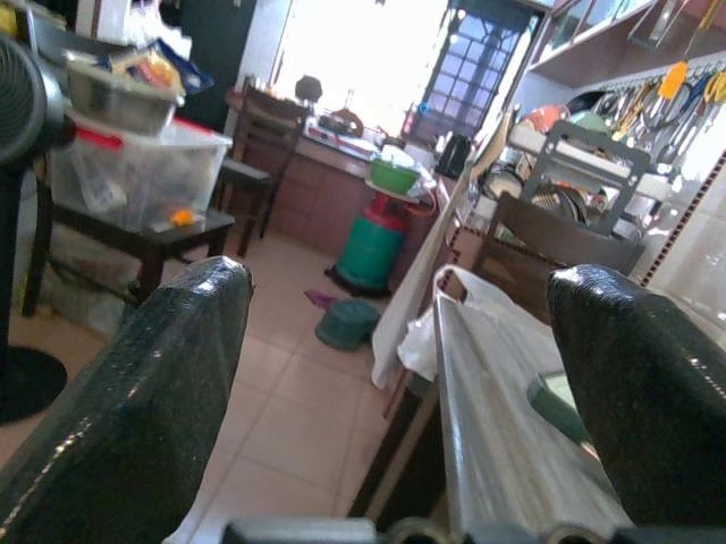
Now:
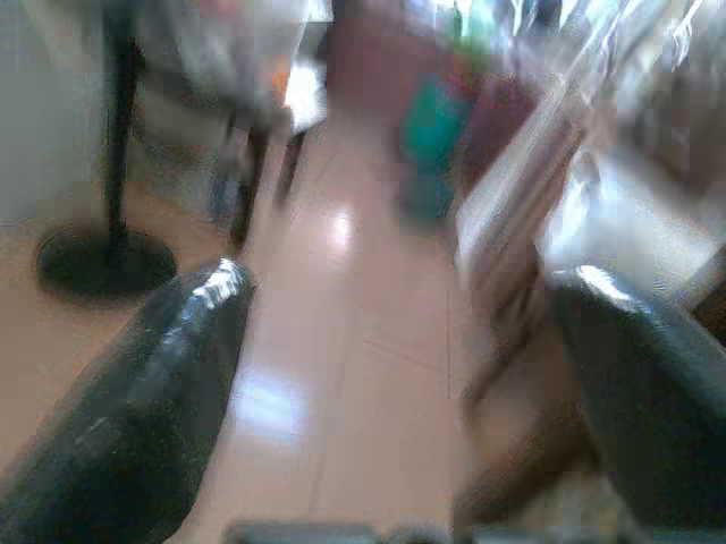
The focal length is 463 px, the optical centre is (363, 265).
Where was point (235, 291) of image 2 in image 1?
on the gripper
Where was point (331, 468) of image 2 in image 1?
out of view
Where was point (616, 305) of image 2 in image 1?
on the gripper
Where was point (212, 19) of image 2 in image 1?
[110, 169]
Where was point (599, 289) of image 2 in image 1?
on the gripper
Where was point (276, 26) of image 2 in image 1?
[172, 174]
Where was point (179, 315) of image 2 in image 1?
on the gripper
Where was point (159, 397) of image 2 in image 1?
on the gripper
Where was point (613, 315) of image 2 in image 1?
on the gripper
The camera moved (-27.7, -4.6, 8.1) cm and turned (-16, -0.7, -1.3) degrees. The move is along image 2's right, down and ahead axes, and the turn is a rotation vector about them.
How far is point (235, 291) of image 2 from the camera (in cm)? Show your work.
In image 1: it moves with the camera, so can't triangulate
Depth ≈ 9.0 cm
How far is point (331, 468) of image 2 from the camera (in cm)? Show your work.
In image 1: out of view, so can't triangulate
Depth ≈ 91.6 cm
